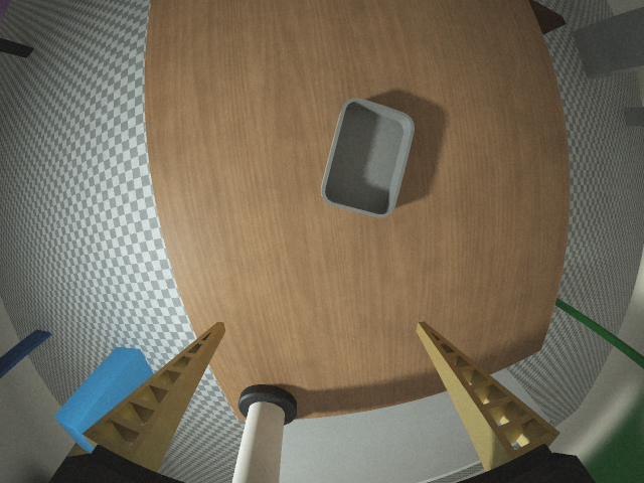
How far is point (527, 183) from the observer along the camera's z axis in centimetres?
25.5

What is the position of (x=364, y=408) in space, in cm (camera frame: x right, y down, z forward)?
(6.9, 26.7, 33.7)

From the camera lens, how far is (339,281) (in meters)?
0.278

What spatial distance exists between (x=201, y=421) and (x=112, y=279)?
1343 mm

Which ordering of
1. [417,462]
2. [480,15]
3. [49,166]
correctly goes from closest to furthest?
[480,15] → [417,462] → [49,166]

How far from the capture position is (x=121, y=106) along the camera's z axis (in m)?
0.953

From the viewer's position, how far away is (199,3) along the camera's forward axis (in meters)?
0.184

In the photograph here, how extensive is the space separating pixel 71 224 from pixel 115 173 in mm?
602

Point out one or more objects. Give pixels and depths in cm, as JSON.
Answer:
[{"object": "tray", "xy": [367, 158], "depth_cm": 24.2}]

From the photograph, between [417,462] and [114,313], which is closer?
[417,462]

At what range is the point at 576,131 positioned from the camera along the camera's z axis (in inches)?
41.09

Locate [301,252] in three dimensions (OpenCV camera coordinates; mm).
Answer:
(-22, 11, 268)

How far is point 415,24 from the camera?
0.203 metres

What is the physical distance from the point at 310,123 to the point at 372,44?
12.0 cm

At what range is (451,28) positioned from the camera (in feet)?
0.665

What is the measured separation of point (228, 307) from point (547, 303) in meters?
0.516

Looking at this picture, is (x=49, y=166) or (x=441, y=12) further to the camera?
(x=49, y=166)

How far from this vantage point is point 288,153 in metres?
0.242
